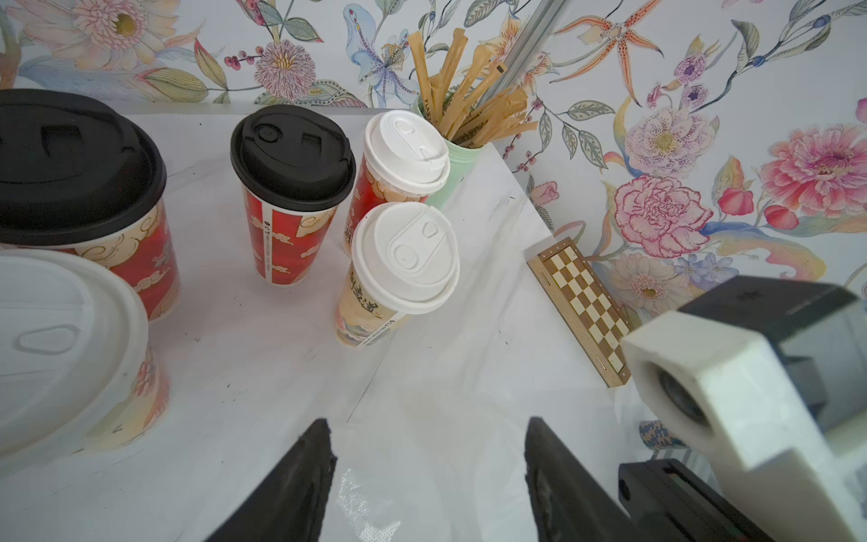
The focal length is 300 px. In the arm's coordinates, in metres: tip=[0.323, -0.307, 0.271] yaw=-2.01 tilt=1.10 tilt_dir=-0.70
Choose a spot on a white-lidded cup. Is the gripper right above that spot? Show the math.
White-lidded cup: pixel (404, 269)
Spot straight below the gripper: (308, 460)
Offset right in the image ≈ 0.018 m
Offset up in the image ≈ 0.105 m
Image right, in the arm's axes = (cos(yaw), sin(yaw)) = (cos(-2.01), sin(-2.01)) = (-0.425, -0.905)
Image up, in the arm's axes = (-sin(yaw), cos(yaw)) = (0.905, -0.425)
Move = offset right × image right + offset up × image up = 0.018 × (-0.425, -0.905) + 0.105 × (0.905, -0.425) = (0.087, -0.061) m
Goal = tip + move = (0.323, -0.307) + (0.087, -0.061) = (0.410, -0.368) m
Distance to move = √(0.087² + (-0.061)²) = 0.106 m
Lined up (within 0.02 m)? 0.106 ≥ 0.02, so no
